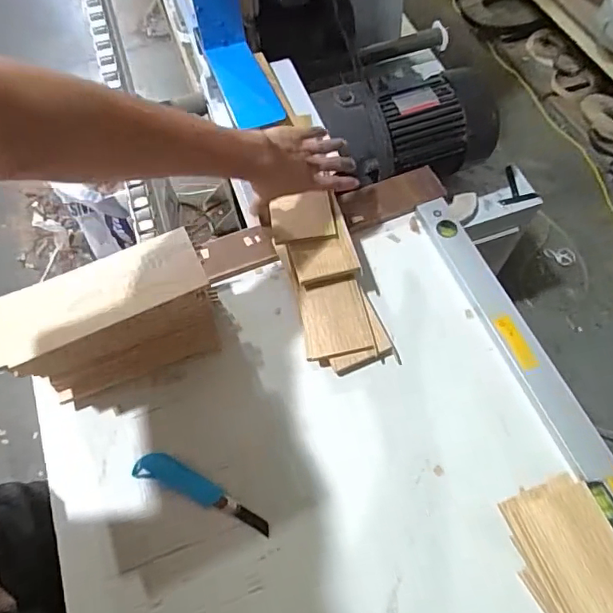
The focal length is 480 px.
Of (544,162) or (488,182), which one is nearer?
(488,182)

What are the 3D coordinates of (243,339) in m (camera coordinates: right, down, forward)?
(-0.095, 0.050, 0.729)

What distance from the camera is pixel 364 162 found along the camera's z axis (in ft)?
2.934

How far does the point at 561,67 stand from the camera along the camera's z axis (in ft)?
6.564

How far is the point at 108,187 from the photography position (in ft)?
3.877

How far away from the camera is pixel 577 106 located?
183.8cm

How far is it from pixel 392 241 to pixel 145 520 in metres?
0.549

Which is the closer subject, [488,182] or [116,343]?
[116,343]

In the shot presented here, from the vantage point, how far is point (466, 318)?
0.715 metres

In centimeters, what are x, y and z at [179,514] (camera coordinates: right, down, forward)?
(-16.5, 27.0, 62.0)

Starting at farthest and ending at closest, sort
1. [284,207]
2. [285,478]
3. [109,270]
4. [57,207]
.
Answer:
[57,207] → [284,207] → [285,478] → [109,270]

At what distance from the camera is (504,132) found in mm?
1976

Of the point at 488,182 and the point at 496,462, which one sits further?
the point at 488,182

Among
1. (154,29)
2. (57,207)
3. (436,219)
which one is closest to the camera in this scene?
(436,219)

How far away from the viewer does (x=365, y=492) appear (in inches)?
24.69

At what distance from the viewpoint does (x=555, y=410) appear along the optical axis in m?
0.642

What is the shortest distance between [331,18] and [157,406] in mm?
774

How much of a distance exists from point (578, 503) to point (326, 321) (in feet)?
1.221

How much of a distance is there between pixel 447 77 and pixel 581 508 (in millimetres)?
822

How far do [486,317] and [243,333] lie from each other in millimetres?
364

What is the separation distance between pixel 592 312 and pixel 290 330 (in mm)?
1318

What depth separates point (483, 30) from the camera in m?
2.279

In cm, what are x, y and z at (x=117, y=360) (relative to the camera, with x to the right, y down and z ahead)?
(-25.8, 7.4, 65.4)
